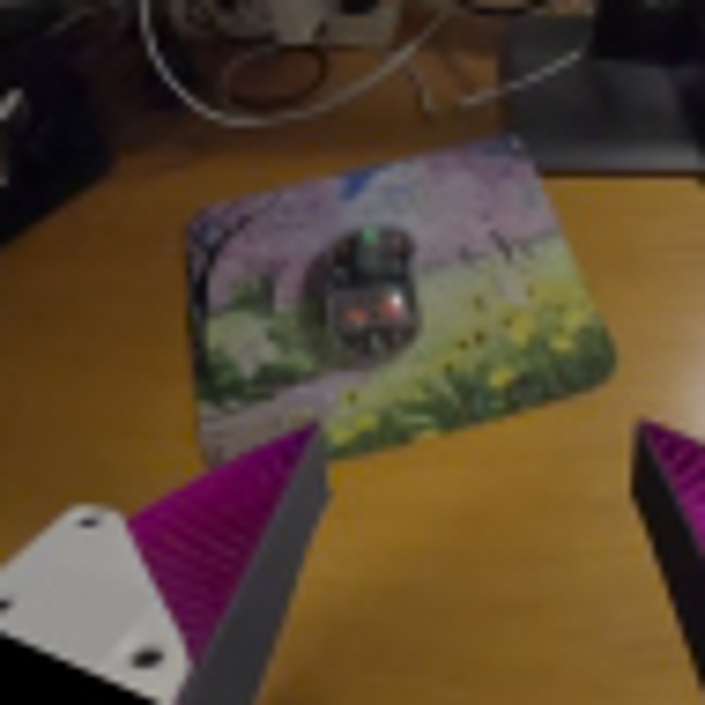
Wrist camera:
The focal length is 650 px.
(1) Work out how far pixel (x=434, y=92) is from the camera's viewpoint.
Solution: 51.2 cm
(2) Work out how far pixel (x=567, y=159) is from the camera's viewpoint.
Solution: 44.9 cm
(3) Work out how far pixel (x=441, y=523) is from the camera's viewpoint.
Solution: 36.5 cm
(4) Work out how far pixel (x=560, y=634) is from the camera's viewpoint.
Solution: 32.4 cm
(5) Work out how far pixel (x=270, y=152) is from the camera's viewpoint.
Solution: 50.8 cm
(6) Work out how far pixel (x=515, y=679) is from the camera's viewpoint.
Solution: 31.8 cm
